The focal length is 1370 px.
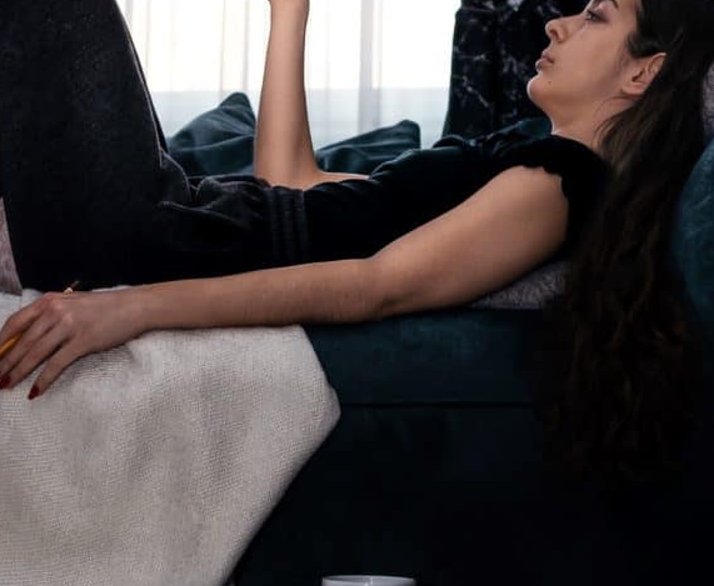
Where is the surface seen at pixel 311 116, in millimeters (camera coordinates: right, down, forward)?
(-115, -451, 3497)

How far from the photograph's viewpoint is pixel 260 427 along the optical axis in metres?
1.51

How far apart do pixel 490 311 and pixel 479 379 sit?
11cm

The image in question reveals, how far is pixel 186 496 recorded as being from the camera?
1494mm

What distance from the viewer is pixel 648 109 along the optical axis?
178 centimetres

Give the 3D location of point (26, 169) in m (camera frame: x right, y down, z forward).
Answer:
(-0.41, -0.15, 1.68)

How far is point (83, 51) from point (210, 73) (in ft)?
6.23

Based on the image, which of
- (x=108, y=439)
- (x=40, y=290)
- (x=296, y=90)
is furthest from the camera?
(x=296, y=90)

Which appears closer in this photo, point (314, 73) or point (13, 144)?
point (13, 144)

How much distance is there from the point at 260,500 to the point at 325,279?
0.87 feet

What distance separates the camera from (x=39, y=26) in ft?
5.53

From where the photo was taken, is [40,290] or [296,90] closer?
[40,290]

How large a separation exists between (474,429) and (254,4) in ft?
7.37

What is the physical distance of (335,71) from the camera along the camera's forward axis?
3509 mm

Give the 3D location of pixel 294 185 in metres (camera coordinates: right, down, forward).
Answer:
(-0.10, -0.17, 2.21)

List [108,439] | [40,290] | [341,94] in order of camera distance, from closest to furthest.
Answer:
[108,439]
[40,290]
[341,94]

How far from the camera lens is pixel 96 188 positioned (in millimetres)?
1690

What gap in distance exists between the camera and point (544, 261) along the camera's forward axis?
1686mm

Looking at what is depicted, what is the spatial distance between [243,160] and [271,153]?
306 mm

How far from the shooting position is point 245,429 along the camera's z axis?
151 centimetres

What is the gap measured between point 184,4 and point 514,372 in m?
2.31

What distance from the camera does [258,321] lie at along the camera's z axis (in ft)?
5.14
